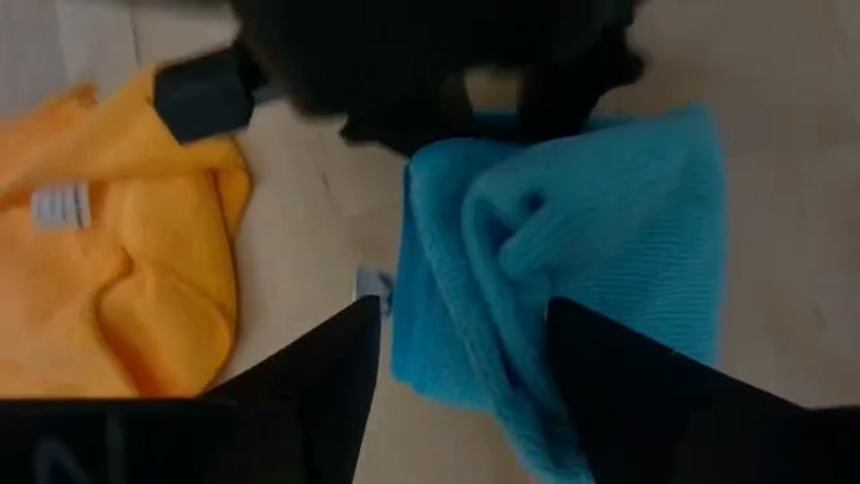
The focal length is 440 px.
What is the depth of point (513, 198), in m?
0.11
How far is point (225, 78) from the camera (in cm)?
11.7
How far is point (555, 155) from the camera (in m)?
0.11
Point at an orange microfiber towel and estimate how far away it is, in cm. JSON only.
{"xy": [117, 287], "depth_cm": 18.3}
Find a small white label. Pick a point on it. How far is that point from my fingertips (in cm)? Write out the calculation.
Where the fingertips would meet: at (473, 322), depth ≈ 11.0 cm
Small white label: at (61, 200), depth ≈ 19.2 cm
Forward = object depth - fingertip depth = 19.2 - 11.0 = 8.2 cm
Right of the fingertips ≈ -17.7 cm
Down from the fingertips ≈ -3.9 cm
Distance = √(forward² + right² + down²) = √(8.2² + (-17.7)² + (-3.9)²) = 19.9 cm
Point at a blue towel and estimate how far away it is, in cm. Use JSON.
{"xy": [578, 217], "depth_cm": 10.8}
